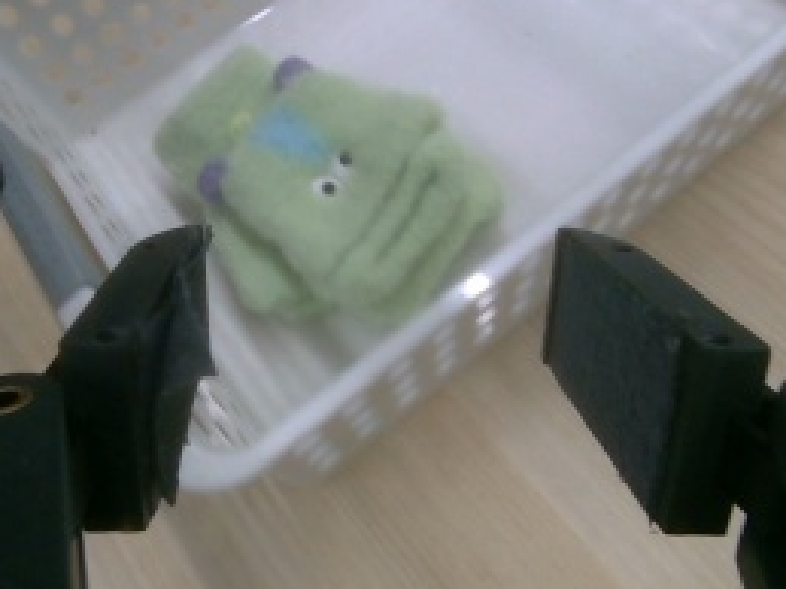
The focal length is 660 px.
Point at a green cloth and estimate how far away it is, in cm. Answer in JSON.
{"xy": [347, 195], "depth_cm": 20.9}
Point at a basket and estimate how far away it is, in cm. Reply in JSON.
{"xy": [614, 4], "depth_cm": 27.2}
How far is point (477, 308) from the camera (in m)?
0.157
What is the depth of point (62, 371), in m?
0.068
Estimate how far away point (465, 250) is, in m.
0.236
